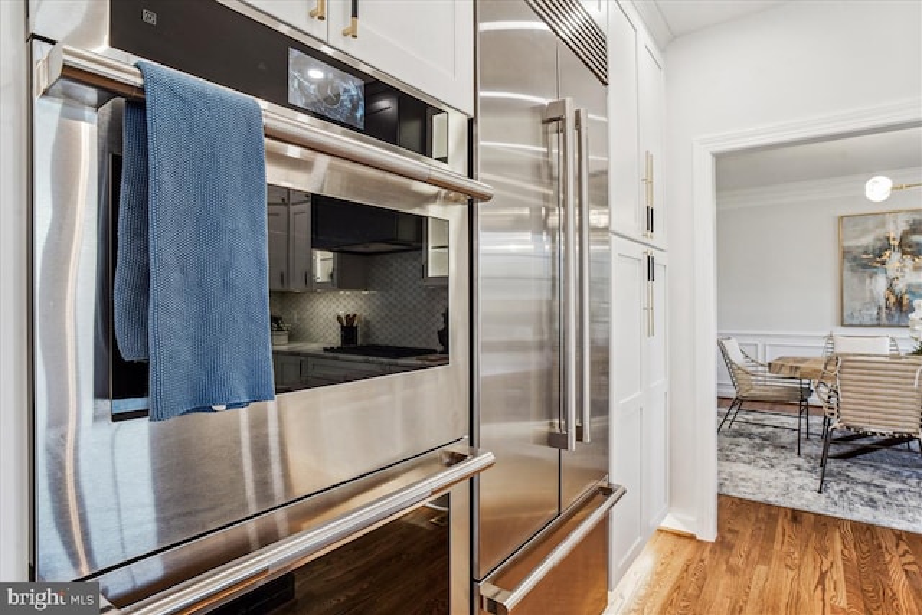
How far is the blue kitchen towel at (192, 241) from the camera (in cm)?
54.6
